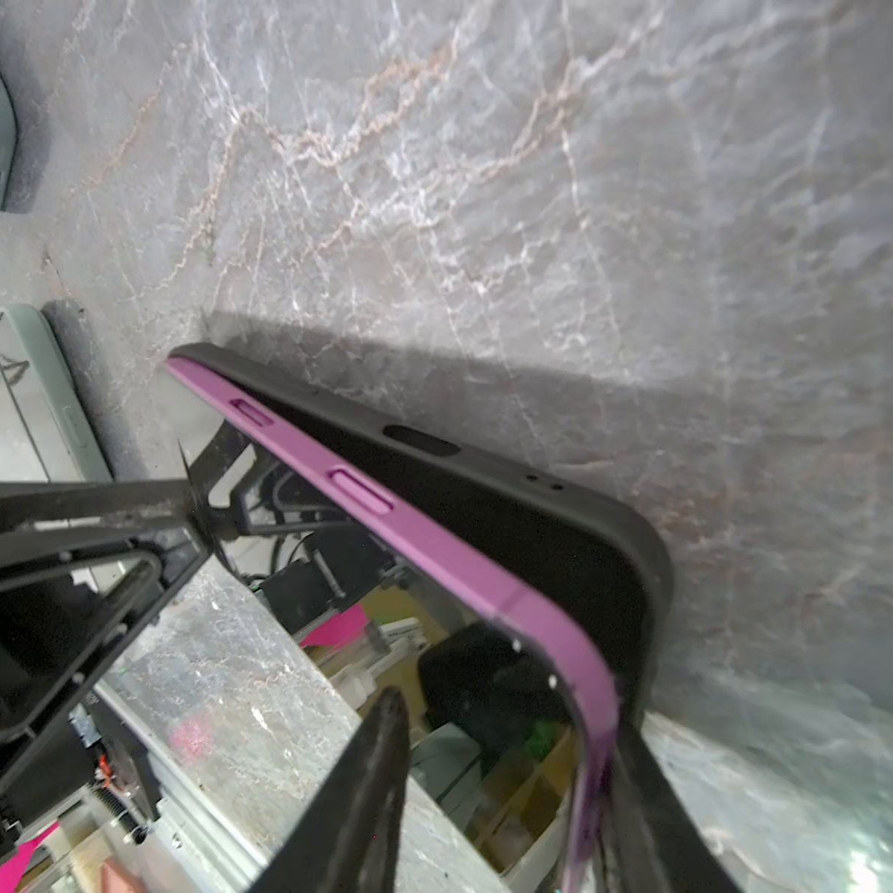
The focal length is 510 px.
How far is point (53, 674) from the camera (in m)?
0.147
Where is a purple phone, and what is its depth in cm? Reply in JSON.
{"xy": [405, 612], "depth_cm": 11.0}
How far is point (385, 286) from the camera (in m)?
0.107
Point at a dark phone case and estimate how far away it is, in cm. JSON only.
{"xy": [618, 571], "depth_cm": 8.3}
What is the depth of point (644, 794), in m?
0.069
